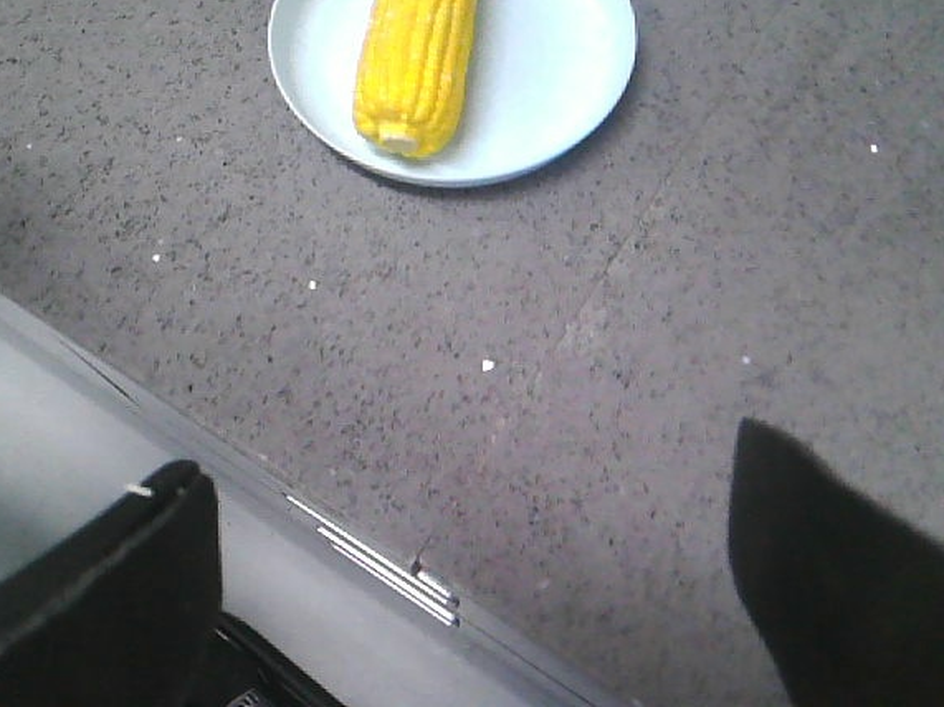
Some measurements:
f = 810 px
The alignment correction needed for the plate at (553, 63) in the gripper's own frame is forty-one millimetres right and thirty-three millimetres up.
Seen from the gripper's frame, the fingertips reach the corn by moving twenty-five millimetres left, forty-nine millimetres up and two hundred ninety-three millimetres forward.
